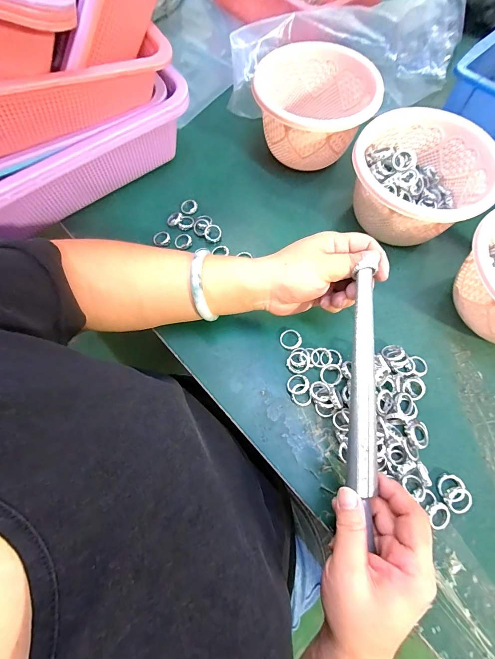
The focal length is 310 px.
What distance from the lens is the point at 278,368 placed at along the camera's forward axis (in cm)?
32.2

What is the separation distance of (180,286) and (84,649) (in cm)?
22.8

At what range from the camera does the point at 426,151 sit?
373 mm

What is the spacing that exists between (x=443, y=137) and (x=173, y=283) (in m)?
0.353

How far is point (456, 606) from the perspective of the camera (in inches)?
9.84

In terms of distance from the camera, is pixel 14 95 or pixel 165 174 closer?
pixel 14 95

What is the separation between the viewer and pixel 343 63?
1.290 feet

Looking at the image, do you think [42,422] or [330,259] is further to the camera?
[330,259]

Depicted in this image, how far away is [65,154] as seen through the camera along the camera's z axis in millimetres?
308

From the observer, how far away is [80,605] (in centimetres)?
12.8

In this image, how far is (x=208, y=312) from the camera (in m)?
0.287

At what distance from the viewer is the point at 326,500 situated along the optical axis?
0.277m

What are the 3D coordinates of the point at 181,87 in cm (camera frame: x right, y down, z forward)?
(-7.4, -27.2, 34.6)

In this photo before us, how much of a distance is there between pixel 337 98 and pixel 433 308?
0.316 meters

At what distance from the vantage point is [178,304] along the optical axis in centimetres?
28.4

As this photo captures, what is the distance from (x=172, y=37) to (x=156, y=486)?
71.7 centimetres

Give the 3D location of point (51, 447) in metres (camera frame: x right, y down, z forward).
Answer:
(-0.096, 0.058, 0.150)

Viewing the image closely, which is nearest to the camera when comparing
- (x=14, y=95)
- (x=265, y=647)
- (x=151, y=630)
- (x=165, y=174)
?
(x=151, y=630)

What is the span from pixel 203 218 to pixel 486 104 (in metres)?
0.381

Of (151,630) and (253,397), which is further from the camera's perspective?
(253,397)

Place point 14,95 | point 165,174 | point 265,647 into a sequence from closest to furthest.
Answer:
point 265,647 < point 14,95 < point 165,174

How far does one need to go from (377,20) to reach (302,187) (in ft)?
0.709

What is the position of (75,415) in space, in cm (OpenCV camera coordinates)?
(-9.3, 4.6, 16.5)
